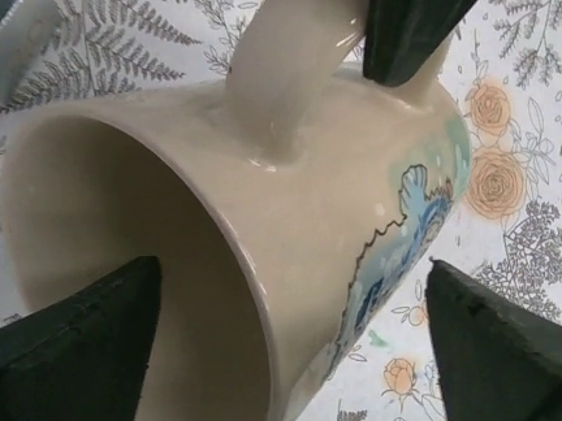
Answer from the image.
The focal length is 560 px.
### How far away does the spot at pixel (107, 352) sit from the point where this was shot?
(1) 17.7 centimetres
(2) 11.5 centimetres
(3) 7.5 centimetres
(2) 11.5 centimetres

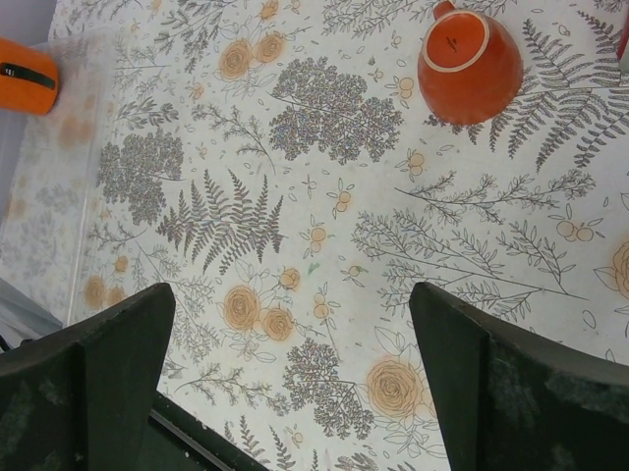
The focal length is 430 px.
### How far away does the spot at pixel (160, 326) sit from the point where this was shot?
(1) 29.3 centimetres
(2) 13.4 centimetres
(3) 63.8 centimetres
(2) 13.4 centimetres

